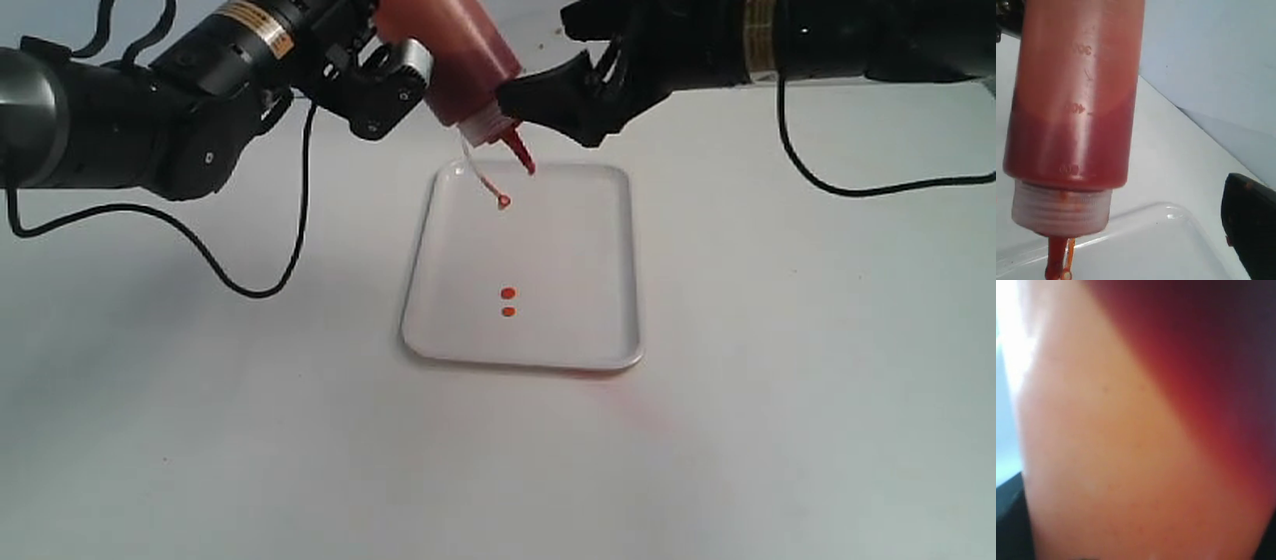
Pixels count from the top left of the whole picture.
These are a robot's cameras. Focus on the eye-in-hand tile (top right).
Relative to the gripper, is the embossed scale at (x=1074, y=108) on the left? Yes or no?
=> yes
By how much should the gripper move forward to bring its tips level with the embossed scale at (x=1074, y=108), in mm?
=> ~8 millimetres
